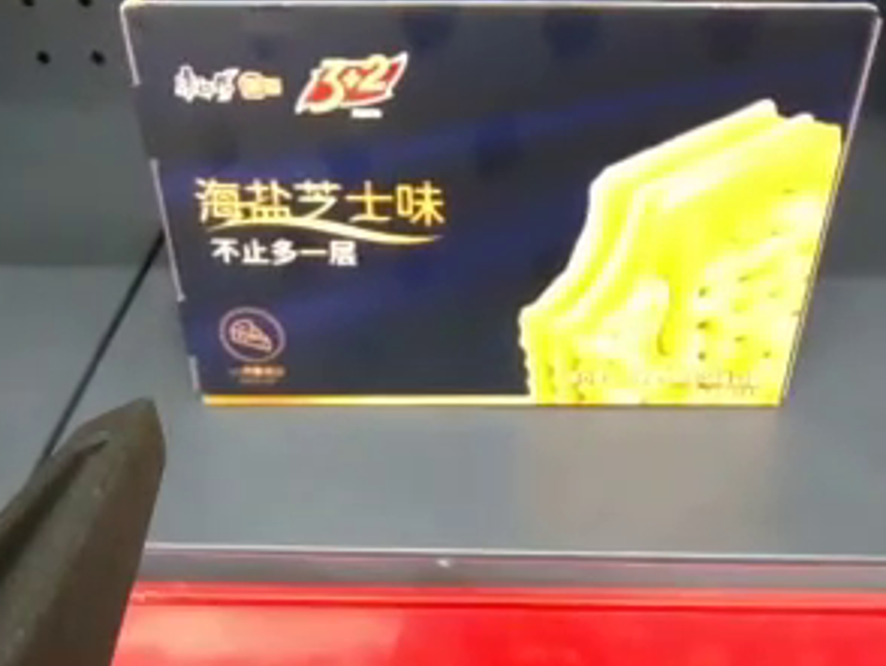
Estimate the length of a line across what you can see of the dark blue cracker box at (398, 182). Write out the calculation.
True size ≈ 16.6 cm
Edges: (155, 182), (839, 182)
Size in the image = 839 - 155 = 684 px
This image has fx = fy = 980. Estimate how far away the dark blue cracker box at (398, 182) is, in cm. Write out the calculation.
Depth = focal length · true size / size in the image = 980 · 16.6 / 684 = 23.8 cm
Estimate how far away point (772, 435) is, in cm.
26.9
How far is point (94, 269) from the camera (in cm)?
34.0
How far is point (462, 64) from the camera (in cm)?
21.9
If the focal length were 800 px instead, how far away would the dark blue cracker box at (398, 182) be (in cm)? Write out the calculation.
Depth = focal length · true size / size in the image = 800 · 16.6 / 684 = 19.4 cm
